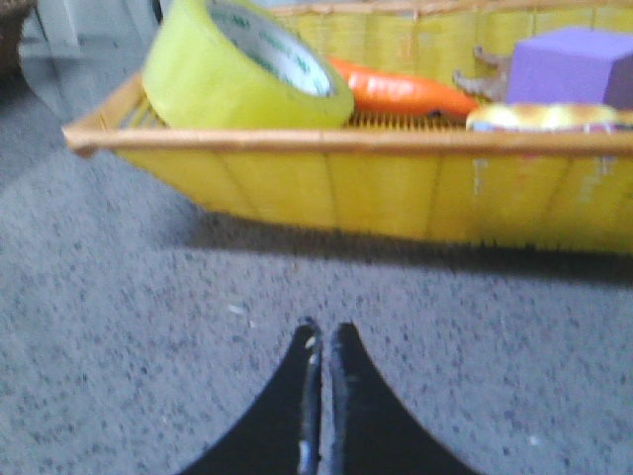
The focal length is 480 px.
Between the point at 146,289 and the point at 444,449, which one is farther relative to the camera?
the point at 146,289

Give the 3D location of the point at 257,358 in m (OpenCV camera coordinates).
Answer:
(-0.024, 0.051, 0.187)

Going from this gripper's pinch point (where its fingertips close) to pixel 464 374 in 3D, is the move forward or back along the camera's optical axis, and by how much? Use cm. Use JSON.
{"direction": "forward", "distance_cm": 6.2}

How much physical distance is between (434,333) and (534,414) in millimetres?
45

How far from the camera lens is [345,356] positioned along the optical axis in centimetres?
9.4

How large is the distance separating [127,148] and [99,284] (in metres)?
0.066

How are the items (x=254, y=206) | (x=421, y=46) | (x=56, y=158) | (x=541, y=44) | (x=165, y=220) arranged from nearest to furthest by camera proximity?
1. (x=254, y=206)
2. (x=165, y=220)
3. (x=541, y=44)
4. (x=56, y=158)
5. (x=421, y=46)

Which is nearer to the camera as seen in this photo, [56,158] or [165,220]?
[165,220]

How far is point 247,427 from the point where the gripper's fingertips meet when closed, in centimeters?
4.5

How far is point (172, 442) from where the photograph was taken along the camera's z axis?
159 mm

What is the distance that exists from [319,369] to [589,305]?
0.164 m

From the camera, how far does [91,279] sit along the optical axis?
22.9 centimetres

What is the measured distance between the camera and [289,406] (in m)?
0.079

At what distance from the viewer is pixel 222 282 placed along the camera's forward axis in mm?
226

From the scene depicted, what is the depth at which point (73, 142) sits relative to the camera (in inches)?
8.15

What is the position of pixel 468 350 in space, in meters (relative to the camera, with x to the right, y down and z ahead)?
(0.057, 0.048, 0.188)

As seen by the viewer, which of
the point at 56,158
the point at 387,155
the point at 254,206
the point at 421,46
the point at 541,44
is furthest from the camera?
the point at 421,46

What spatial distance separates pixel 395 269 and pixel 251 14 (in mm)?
179

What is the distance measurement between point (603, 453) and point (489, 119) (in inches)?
6.88

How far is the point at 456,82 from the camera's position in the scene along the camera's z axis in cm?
37.3

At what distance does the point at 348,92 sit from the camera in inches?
11.56

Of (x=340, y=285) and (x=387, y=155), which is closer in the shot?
(x=387, y=155)

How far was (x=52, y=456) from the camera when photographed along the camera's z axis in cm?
15.6

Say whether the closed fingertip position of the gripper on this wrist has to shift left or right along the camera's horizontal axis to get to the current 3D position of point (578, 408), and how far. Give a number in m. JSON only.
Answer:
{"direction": "right", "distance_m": 0.087}

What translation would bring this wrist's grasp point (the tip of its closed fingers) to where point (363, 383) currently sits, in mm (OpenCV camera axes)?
(7, -4, -32)

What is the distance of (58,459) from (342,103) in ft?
0.692

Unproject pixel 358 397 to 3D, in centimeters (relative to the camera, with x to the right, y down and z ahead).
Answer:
(0.6, 2.8, 8.1)
